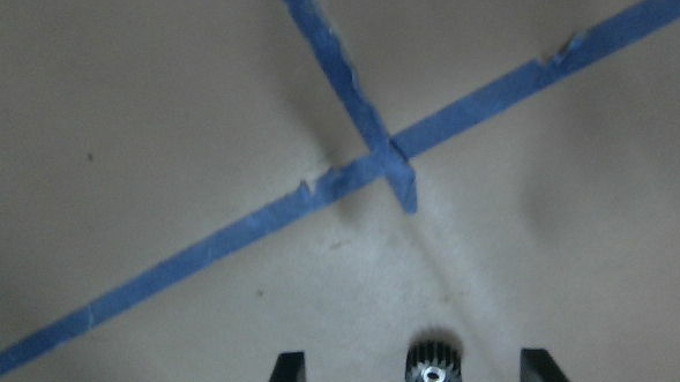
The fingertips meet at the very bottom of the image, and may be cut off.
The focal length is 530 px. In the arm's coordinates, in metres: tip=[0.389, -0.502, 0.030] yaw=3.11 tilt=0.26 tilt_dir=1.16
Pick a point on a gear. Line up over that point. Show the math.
Gear: at (432, 362)
Going straight down, the gripper lands at: (415, 305)
Gap right in the image ~ 0.007 m
Gap up in the image ~ -0.022 m
Image right, in the arm's axes = (cos(yaw), sin(yaw)) = (cos(3.11), sin(3.11)) = (-1.000, 0.032)
Image up, in the arm's axes = (-sin(yaw), cos(yaw)) = (-0.032, -1.000)
Move = gap right * image right + gap up * image up = 0.007 * (-1.000, 0.032) + (-0.022) * (-0.032, -1.000) = (-0.006, 0.022) m
New position = tip + move = (0.389, -0.502) + (-0.006, 0.022) = (0.383, -0.480) m
Length of the move = sqrt((-0.006)**2 + 0.022**2) = 0.023 m
Lined up to begin with (within 0.02 m)? 0.023 >= 0.02, so no
